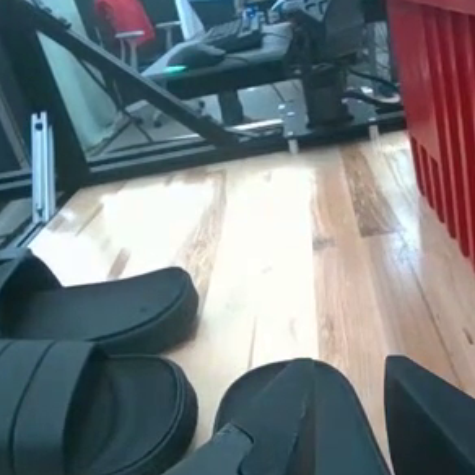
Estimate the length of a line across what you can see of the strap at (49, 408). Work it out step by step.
True span ≈ 2.7 cm
Edges: (22, 401), (71, 415)
Span in pixels = √((71 - 22)² + (415 - 401)²) = 51 px
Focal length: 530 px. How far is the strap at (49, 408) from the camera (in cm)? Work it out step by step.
Distance from the camera = focal length · true span / span in pixels = 530 · 2.7 / 51 = 28.1 cm
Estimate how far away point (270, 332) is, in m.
0.368
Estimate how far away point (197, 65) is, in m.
1.076
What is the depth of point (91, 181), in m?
0.740
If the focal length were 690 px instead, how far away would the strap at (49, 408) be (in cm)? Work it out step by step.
Distance from the camera = focal length · true span / span in pixels = 690 · 2.7 / 51 = 36.5 cm
